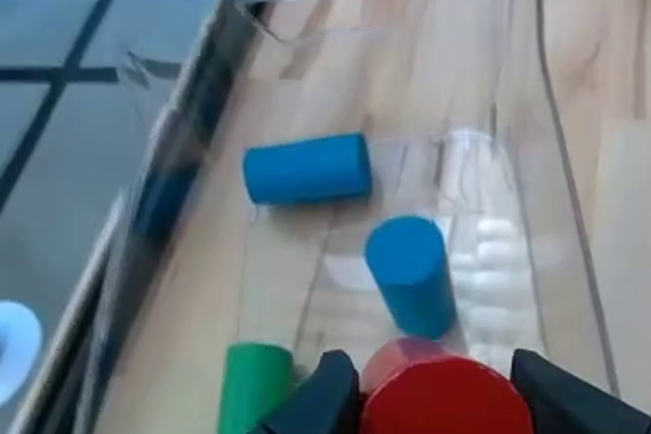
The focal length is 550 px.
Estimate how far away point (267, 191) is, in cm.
28.4
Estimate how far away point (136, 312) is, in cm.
30.0
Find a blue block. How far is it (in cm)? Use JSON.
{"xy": [405, 245], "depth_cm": 20.5}
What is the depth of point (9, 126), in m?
1.780
